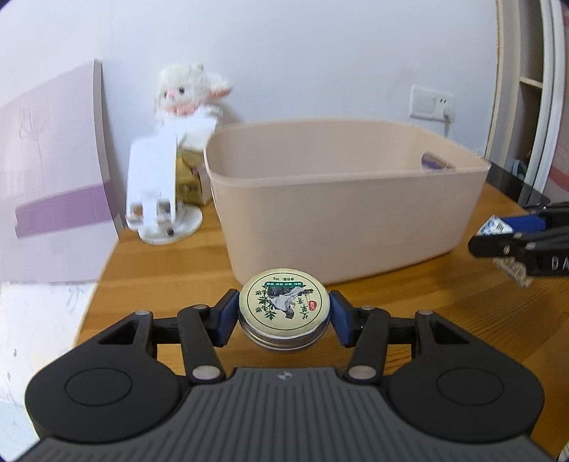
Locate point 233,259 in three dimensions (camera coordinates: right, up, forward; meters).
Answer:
(-0.044, -0.023, 0.219)

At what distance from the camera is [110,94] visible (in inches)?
17.97

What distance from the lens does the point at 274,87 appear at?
21.24 inches

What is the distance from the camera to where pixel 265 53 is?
1.610 ft

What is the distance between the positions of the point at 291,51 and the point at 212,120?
288mm

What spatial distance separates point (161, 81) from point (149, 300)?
0.400 metres

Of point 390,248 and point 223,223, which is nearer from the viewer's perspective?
point 223,223

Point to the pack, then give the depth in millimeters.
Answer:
[498,227], 166 millimeters

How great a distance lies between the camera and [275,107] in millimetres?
567

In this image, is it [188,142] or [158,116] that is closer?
[188,142]

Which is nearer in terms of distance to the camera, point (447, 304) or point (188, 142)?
point (447, 304)

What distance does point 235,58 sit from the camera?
0.485 m

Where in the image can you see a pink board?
[53, 177]

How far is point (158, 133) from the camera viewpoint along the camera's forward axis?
40.9 centimetres

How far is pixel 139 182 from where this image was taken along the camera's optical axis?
283 mm

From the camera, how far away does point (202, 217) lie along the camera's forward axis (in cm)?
35.6

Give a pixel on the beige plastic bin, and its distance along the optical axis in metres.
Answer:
[341, 213], 0.186 metres

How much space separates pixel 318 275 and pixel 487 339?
17.7 centimetres

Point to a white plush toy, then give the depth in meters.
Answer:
[188,92], 0.420 meters

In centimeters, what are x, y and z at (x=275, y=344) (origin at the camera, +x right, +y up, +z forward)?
(-0.5, -5.7, 12.7)

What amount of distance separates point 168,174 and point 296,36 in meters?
0.446

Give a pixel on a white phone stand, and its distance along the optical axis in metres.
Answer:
(156,192), 0.284 metres

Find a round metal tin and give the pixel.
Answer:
(283,305)
